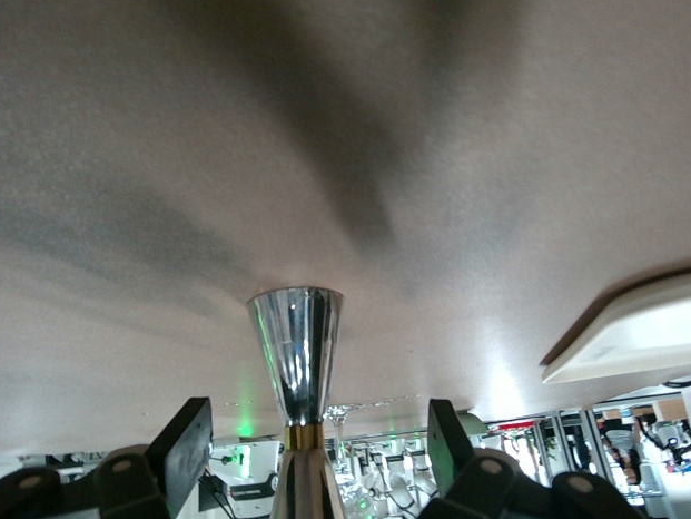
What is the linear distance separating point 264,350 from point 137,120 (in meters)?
0.116

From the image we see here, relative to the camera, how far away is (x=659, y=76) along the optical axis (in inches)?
3.22

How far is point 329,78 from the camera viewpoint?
0.075 meters

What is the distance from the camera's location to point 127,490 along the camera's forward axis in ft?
0.319

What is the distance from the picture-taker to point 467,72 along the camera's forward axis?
7.6 centimetres

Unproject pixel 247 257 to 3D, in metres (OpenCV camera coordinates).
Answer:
(-0.031, 0.000, 0.136)

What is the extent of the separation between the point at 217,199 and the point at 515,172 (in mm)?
74

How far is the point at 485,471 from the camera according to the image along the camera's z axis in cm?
10.5

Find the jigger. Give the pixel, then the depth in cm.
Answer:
(297, 358), 16.7 cm

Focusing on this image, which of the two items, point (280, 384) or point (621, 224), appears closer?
point (621, 224)

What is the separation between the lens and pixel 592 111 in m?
0.089

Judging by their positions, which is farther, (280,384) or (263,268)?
(280,384)

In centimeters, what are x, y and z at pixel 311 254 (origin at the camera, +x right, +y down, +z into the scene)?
(-1.1, -0.2, 13.8)

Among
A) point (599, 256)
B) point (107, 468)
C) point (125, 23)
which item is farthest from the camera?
point (599, 256)

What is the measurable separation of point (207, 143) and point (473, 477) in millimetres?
98

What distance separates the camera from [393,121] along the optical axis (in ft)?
0.283

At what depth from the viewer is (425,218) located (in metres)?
0.125
